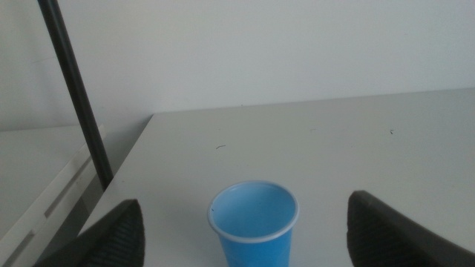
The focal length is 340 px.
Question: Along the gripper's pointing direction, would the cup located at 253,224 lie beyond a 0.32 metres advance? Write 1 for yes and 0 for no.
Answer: 0

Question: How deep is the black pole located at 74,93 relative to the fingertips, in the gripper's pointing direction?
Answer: 0.341 metres.

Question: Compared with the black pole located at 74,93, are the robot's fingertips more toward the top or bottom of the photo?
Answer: Bottom.

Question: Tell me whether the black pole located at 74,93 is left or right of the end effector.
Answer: Left.

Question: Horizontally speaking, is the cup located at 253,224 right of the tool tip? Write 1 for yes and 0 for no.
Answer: 1

